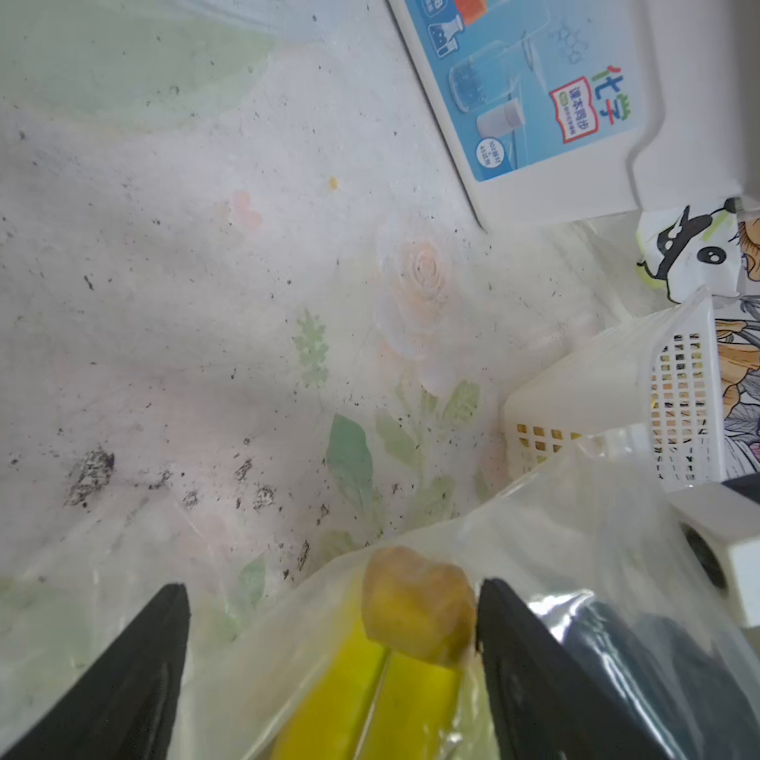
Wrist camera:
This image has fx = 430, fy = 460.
Question: After going 10 centimetres forward, am I still short of the box seen at (x=567, y=98)? (yes/no)
Answer: Yes.

Question: lateral delta fingertips to the box seen at (x=567, y=98)
Use centimeters. Don't use digits.
Answer: Thirteen centimetres to the right.

Question: In the wrist camera, up or down from the end effector centerline, how far is the box seen at (x=567, y=98)? Use centimeters. Don't use digits.
Answer: Eleven centimetres up.

